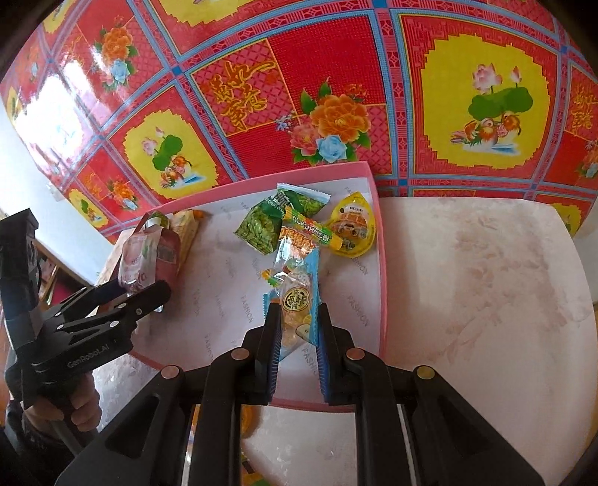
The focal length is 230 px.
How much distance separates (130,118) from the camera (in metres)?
0.151

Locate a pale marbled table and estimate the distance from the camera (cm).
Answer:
[486, 284], 11.4 cm

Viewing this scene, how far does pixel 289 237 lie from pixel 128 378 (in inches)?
8.51

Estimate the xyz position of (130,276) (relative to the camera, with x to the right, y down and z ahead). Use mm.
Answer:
(-142, 22, 154)

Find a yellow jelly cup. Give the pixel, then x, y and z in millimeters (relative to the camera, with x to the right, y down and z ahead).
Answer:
(353, 224), at (37, -18, 154)

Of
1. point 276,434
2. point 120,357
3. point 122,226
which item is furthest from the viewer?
point 122,226

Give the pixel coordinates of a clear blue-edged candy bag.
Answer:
(297, 303)

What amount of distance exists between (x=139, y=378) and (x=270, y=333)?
0.574ft

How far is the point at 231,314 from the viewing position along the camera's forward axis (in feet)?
0.542

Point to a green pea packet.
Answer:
(262, 228)

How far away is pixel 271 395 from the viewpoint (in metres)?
0.067

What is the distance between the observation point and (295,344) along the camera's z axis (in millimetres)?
114

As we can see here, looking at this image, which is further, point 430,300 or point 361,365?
point 430,300

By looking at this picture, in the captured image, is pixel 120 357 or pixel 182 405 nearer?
pixel 182 405

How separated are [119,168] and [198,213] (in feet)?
0.433

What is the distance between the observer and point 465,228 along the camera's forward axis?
0.467ft

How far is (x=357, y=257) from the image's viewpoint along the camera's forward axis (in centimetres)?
15.9

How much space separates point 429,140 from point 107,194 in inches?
16.15

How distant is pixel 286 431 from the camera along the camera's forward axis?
106 mm

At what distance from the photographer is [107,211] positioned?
294 millimetres

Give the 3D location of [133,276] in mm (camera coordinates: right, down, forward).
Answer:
(-138, 21, 154)
